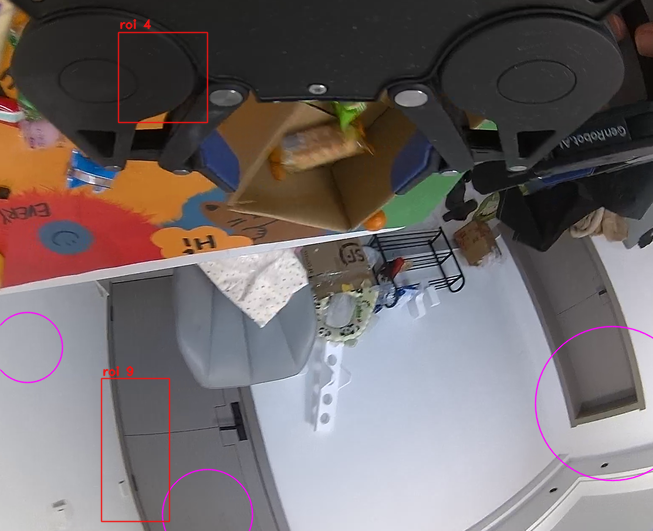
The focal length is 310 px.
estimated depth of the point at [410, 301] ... 221 centimeters.
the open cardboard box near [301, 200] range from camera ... 34 centimeters.
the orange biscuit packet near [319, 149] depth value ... 32 centimeters.
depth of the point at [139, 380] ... 160 centimeters.
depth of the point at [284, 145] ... 32 centimeters.
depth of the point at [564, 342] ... 220 centimeters.
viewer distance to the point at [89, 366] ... 128 centimeters.
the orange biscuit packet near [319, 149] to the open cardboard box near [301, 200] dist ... 6 centimeters.
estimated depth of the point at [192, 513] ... 130 centimeters.
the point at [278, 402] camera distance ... 177 centimeters.
